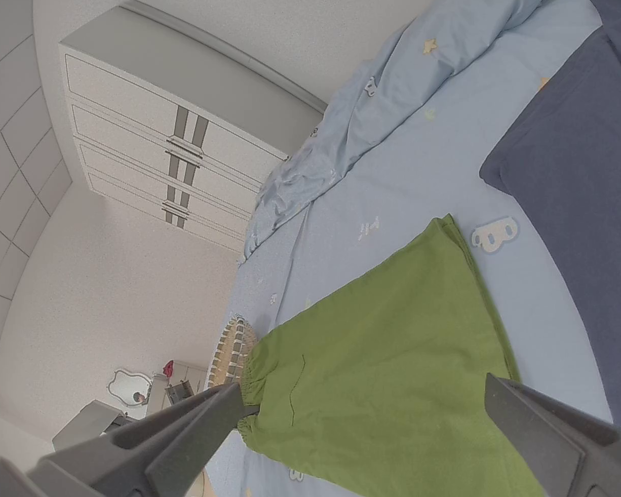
Along the camera's viewing axis, the surface at (x=234, y=289) is 1.38 meters out.
The surface at (x=271, y=38) lies at roughly 1.30 meters from the camera.
Between the surface at (x=507, y=135) and the surface at (x=388, y=97), the object deeper in the scene is the surface at (x=388, y=97).
The z-distance from the camera to the surface at (x=202, y=247) is 2.81 meters.
Along the camera's viewing axis, the surface at (x=144, y=249) is 2.70 meters out.
